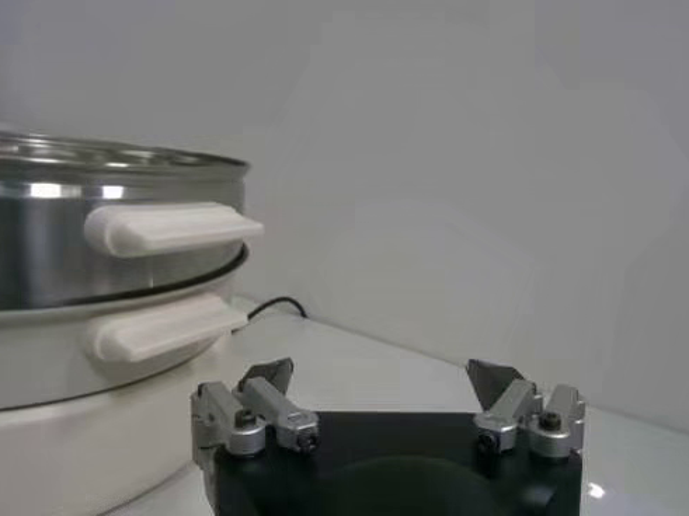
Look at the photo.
What distance separates the spot at pixel [636, 279] from the camera? Roughly is fine. Don't use digits.
Answer: Eighteen inches
Tell me the distance between the camera and the spot at pixel [497, 187]. Roughly is fine. Don't use digits.
Answer: Twenty inches
Which lies at the greater depth: the spot at pixel [219, 105] or the spot at pixel [500, 157]?
Answer: The spot at pixel [219, 105]
